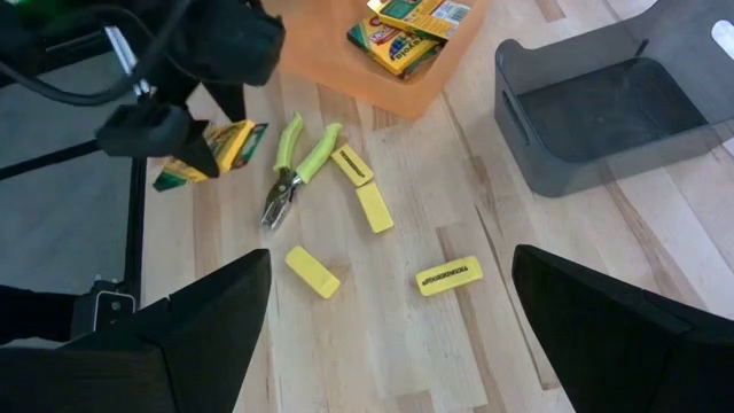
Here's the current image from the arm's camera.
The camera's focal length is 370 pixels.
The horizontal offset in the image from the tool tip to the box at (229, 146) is 0.14 m left.
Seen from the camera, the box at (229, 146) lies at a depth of 0.35 m.
